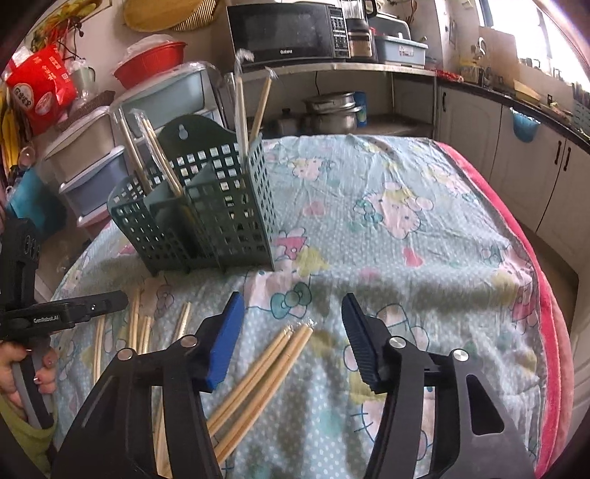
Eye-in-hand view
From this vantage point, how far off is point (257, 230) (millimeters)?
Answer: 205 millimeters.
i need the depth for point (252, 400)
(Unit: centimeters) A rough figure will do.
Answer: 14 centimeters.
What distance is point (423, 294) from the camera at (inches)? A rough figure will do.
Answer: 7 inches.
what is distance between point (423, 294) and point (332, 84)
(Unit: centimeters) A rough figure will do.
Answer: 130 centimeters.
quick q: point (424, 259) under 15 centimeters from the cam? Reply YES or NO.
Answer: NO.
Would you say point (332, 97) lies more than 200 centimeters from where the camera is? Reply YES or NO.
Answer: NO.
